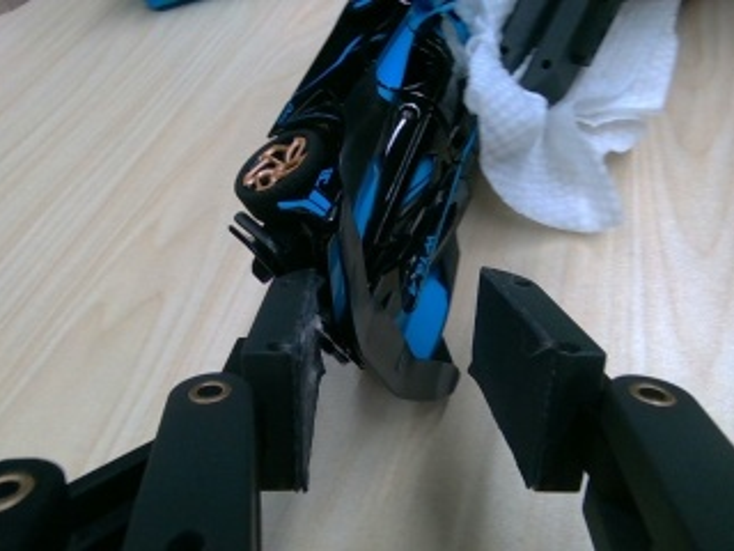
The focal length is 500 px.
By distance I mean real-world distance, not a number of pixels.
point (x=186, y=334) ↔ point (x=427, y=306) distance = 90 mm
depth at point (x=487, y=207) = 174 mm
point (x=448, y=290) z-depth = 125 mm
